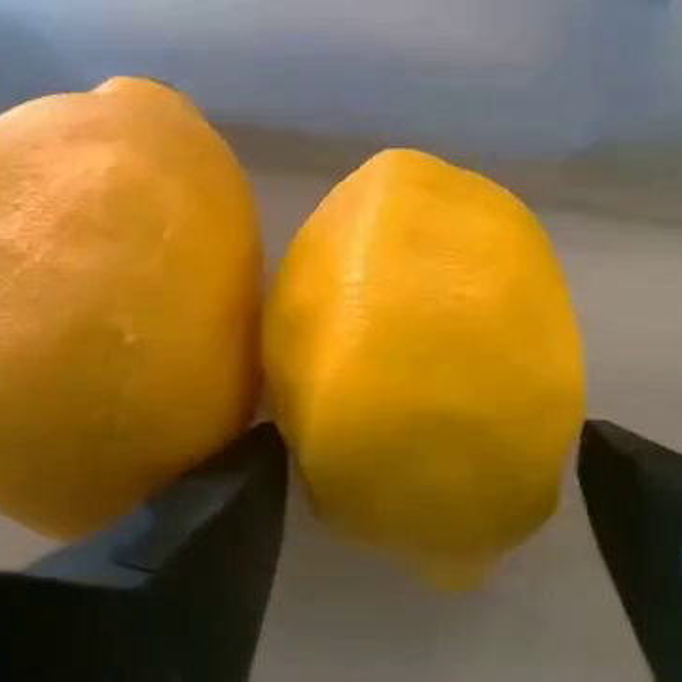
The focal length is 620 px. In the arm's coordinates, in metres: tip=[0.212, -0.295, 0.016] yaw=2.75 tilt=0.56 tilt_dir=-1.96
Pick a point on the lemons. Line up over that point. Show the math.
Lemons: pixel (423, 360)
Spot straight below the gripper: (445, 447)
Gap right in the picture ≈ -0.006 m
Gap up in the picture ≈ 0.011 m
Picture right, in the arm's axes = (cos(yaw), sin(yaw)) = (cos(2.75), sin(2.75)) = (-0.924, 0.382)
Picture up, in the arm's axes = (-sin(yaw), cos(yaw)) = (-0.382, -0.924)
Move = gap right × picture right + gap up × picture up = -0.006 × (-0.924, 0.382) + 0.011 × (-0.382, -0.924) = (0.001, -0.012) m
Target = tip + move = (0.212, -0.295) + (0.001, -0.012) = (0.213, -0.307) m
Distance to move = √(0.001² + (-0.012)²) = 0.012 m
Lined up already (within 0.02 m)? 0.012 < 0.02, so yes
